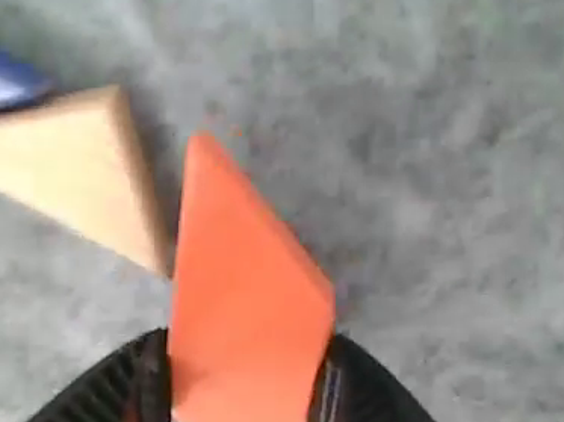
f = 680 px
the pale wooden triangle at (62, 170) camera depth: 111 millimetres
the spot at pixel (300, 73) z distance from camera: 113 millimetres
estimated depth of the spot at pixel (55, 179): 112 millimetres
